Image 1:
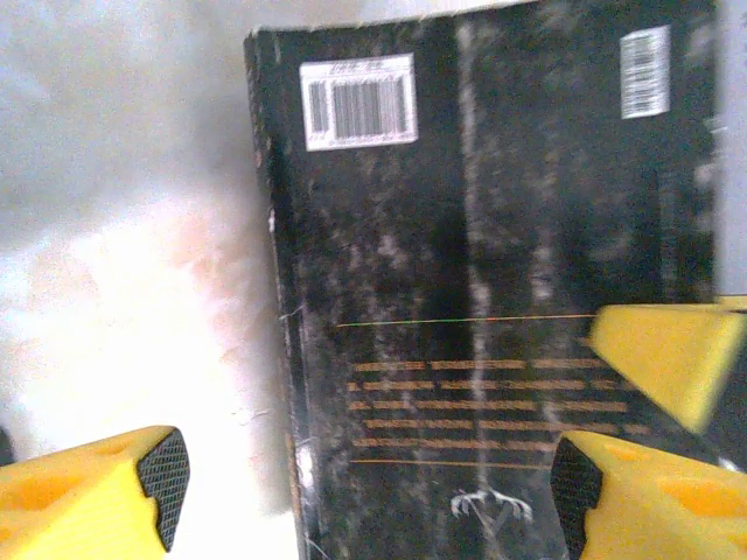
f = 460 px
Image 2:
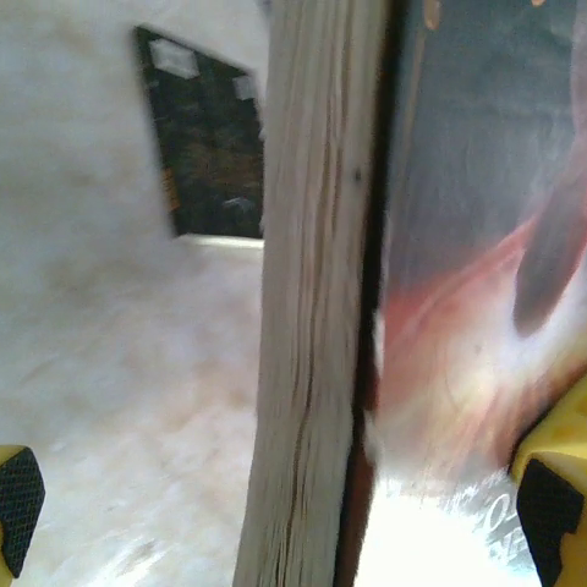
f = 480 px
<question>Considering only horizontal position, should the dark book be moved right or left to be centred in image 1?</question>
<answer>left</answer>
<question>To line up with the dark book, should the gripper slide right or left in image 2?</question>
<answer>left</answer>
